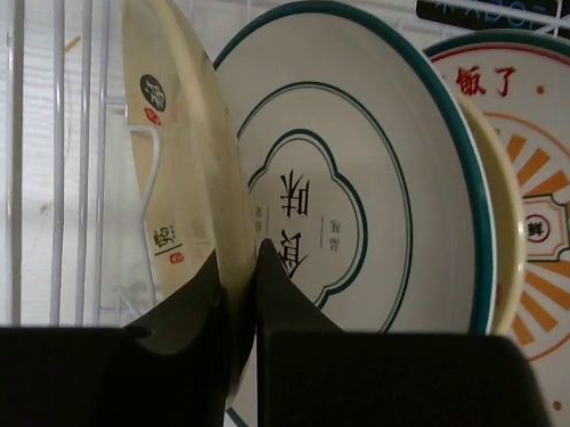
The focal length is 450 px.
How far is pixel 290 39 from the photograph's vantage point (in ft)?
0.54

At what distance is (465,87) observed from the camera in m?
0.20

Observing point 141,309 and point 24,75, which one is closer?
point 24,75

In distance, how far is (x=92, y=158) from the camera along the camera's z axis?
0.802 feet

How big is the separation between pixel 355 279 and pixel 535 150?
0.313ft

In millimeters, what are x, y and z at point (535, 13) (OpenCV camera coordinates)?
(172, -138, 307)

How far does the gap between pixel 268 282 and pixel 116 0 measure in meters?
0.21

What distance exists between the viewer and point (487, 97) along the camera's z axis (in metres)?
0.20

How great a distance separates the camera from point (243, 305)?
0.11 m

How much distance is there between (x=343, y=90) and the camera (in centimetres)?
14.7

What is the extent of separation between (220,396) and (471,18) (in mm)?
297

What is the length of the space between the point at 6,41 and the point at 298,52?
16.7 cm

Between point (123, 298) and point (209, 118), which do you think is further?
point (123, 298)

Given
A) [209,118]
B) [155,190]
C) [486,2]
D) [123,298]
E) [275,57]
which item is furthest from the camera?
[486,2]

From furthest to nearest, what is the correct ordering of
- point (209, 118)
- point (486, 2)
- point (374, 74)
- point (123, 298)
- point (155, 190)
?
point (486, 2) → point (123, 298) → point (155, 190) → point (374, 74) → point (209, 118)

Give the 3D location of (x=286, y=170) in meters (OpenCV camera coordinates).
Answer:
(0.000, -0.017, 0.172)

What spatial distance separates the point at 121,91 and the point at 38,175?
0.07 metres

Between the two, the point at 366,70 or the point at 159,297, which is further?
the point at 159,297

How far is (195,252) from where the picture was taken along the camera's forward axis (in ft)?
0.66

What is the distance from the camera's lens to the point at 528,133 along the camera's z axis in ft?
0.60

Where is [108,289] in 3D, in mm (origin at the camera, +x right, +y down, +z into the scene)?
(-103, 44, 257)

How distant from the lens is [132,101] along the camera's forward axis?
21.0 cm

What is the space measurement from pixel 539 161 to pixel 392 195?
8.2 centimetres
